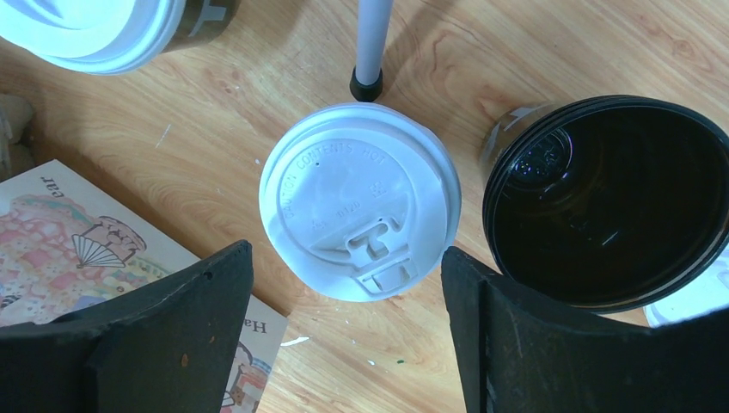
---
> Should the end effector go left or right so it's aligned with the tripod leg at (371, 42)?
right
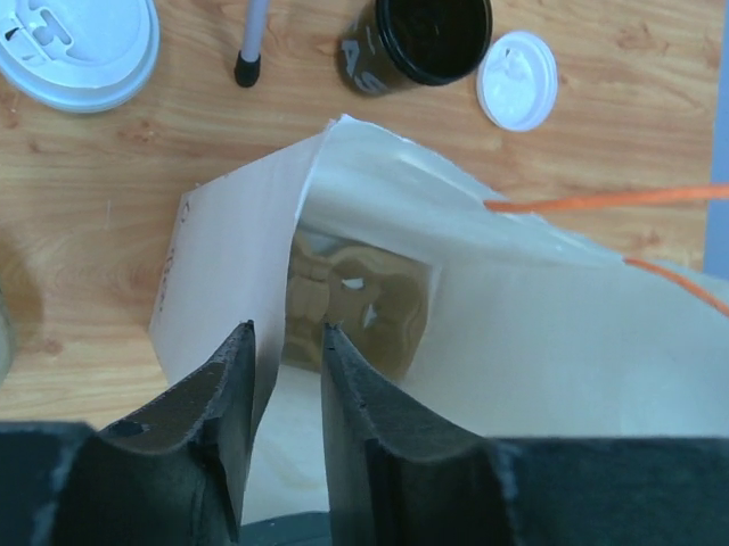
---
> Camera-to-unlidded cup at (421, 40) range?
37.1 cm
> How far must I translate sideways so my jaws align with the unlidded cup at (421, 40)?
right by 9.8 cm
